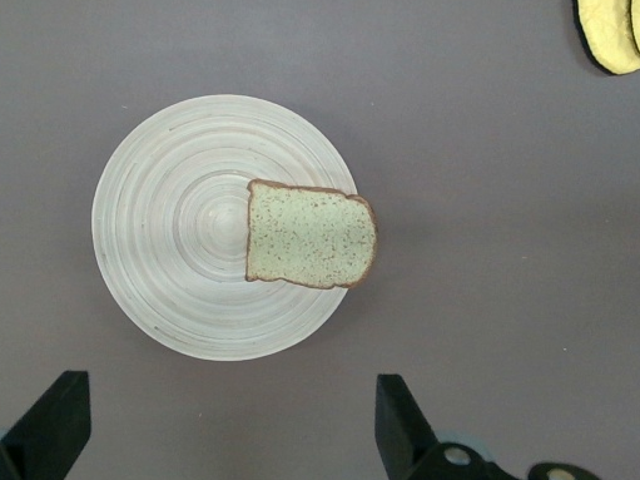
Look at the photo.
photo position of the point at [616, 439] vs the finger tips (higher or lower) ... lower
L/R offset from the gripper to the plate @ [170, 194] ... left: 98 millimetres
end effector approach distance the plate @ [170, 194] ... 395 millimetres
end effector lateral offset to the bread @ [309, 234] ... right: 58 millimetres
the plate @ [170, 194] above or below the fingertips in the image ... above
